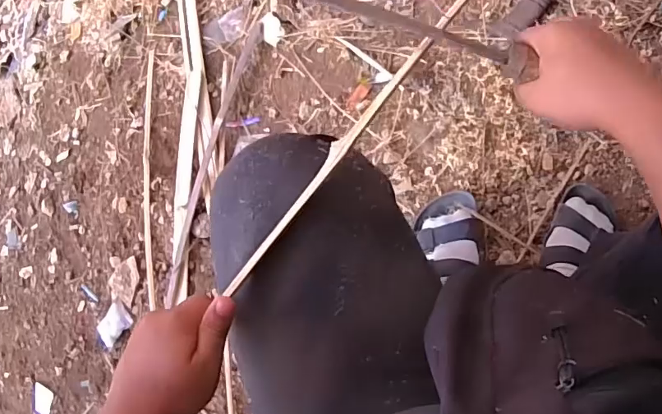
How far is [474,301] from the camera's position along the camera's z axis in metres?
0.327

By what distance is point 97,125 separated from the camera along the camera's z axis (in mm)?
1090

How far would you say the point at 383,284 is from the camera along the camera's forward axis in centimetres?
41.1

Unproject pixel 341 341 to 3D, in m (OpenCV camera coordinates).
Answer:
(0.007, 0.109, 0.404)

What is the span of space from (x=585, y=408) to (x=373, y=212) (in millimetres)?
248

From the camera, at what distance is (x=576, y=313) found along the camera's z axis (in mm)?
286

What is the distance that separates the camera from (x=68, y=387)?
3.281 feet

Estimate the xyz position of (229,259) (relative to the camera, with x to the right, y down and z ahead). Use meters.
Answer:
(-0.088, 0.045, 0.428)

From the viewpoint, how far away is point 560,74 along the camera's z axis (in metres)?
0.343

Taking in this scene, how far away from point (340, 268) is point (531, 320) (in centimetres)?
16.4

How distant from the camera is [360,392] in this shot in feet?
1.317

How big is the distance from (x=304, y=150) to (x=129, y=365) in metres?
0.231

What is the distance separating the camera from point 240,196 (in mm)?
432

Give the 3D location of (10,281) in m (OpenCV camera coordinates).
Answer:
(-0.839, 0.193, 1.109)

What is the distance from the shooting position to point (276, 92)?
93.0cm
